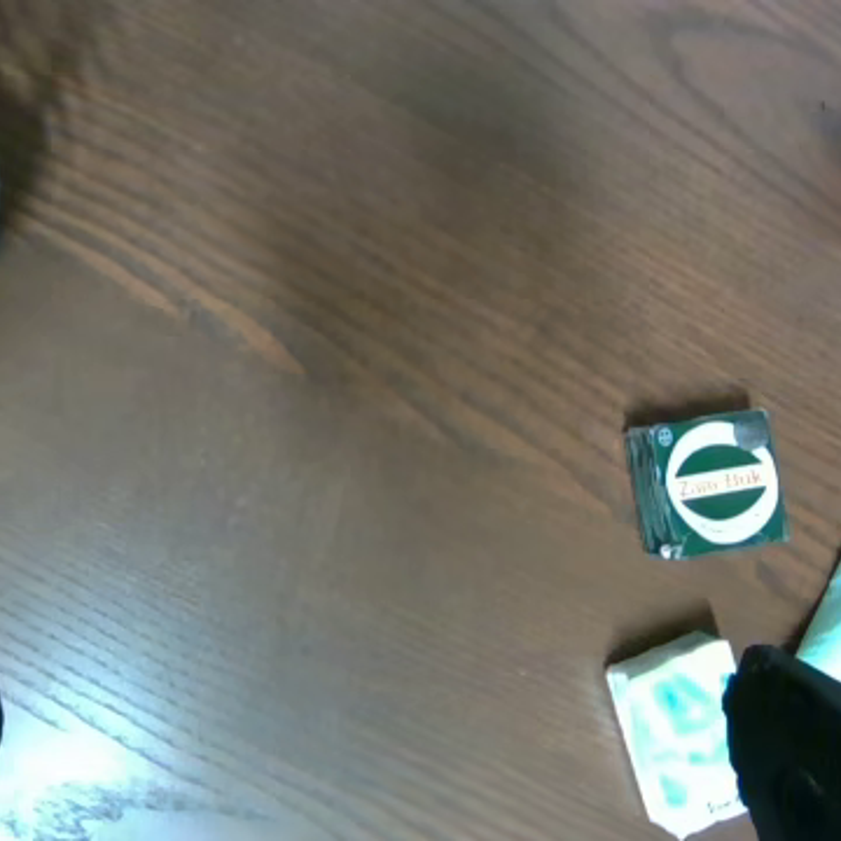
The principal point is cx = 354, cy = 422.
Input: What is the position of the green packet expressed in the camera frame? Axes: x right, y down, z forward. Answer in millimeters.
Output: (160, 26, 344)
